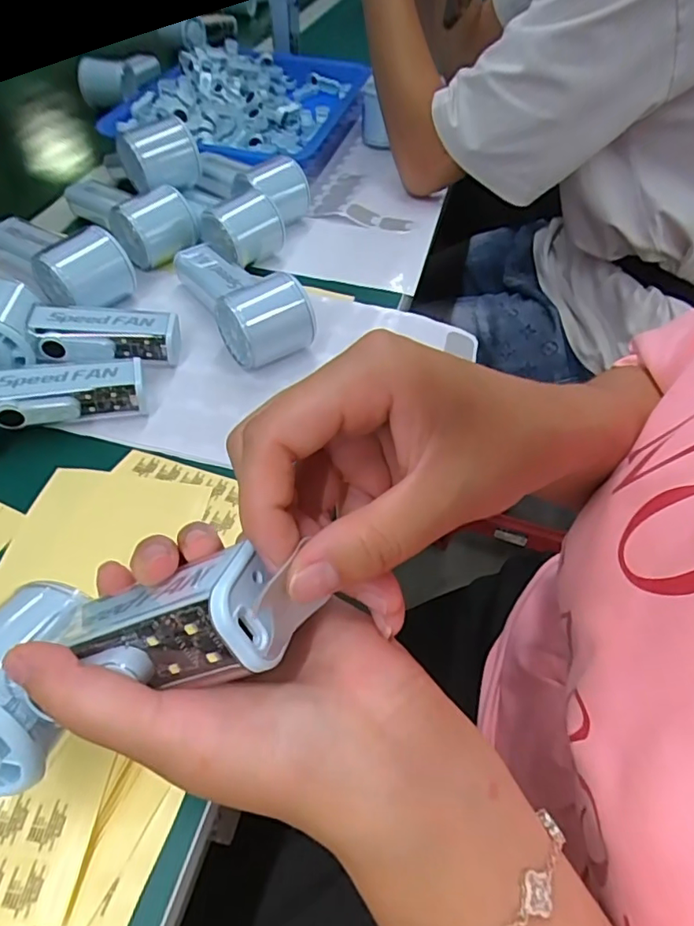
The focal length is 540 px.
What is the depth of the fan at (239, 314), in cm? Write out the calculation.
Endpoints: (199, 244), (279, 361)
True size: about 11.3 cm
Size in the image = sqrt((279 - 199)^2 + (361 - 244)^2) = 142 px
Depth = focal length * true size / size in the image = 540 * 11.3 / 142 = 43.0 cm
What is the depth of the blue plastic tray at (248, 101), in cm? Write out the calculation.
Endpoints: (102, 116), (329, 158)
True size: about 30.4 cm
Size in the image = sqrt((329 - 102)^2 + (158 - 116)^2) = 231 px
Depth = focal length * true size / size in the image = 540 * 30.4 / 231 = 71.1 cm
